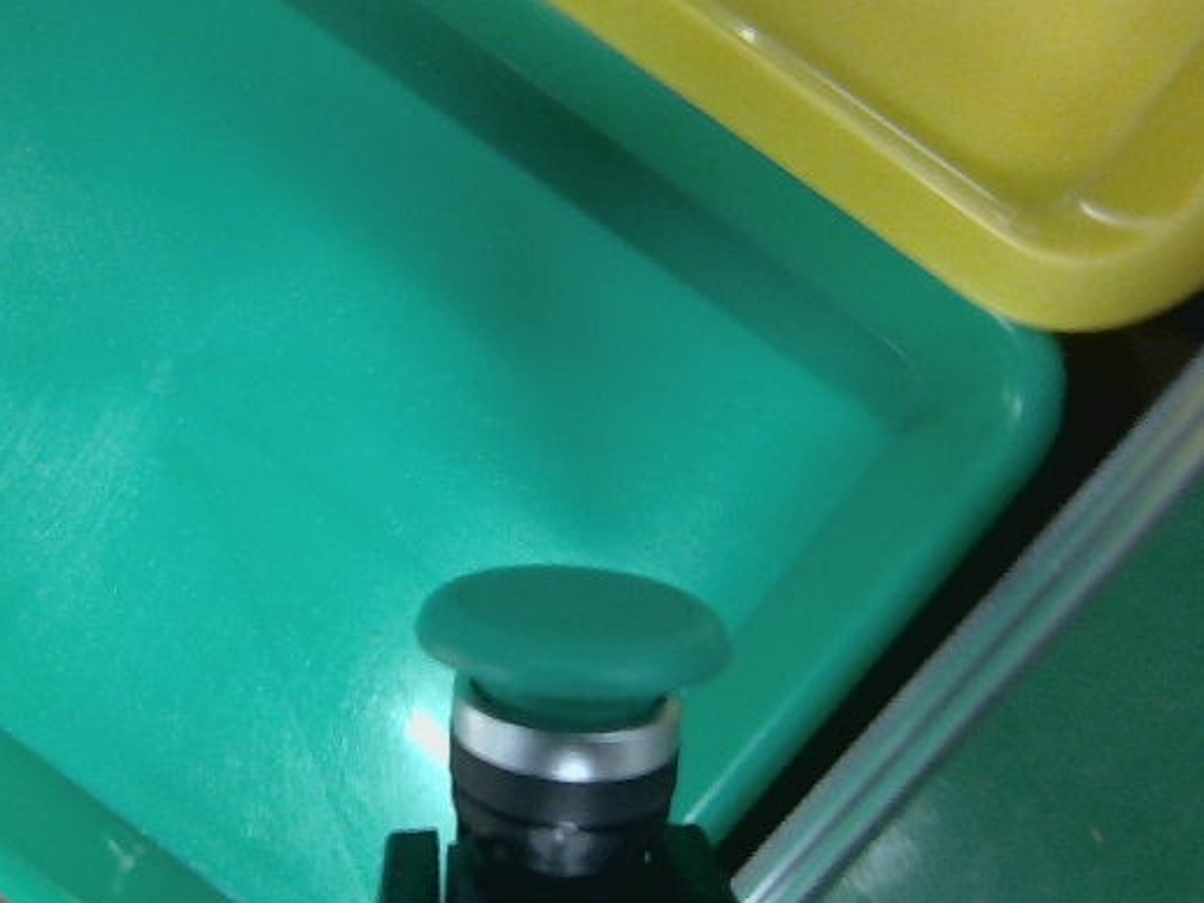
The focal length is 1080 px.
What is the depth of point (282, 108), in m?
0.25
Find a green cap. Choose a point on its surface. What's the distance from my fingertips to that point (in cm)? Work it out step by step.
Where the fingertips would meet: at (543, 895), depth: about 16.0 cm
Green cap: at (564, 645), depth: about 12.7 cm
Forward = object depth - fingertip depth = 12.7 - 16.0 = -3.3 cm
Right of the fingertips: about 0.0 cm
Down from the fingertips: about -4.1 cm
Total distance = sqrt(forward^2 + right^2 + down^2) = sqrt((-3.3)^2 + 0.0^2 + (-4.1)^2) = 5.3 cm
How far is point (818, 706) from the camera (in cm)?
23.3
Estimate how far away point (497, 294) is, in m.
0.25
